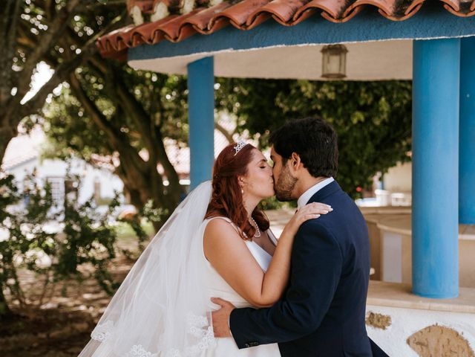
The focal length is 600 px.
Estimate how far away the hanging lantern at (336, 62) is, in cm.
544.5
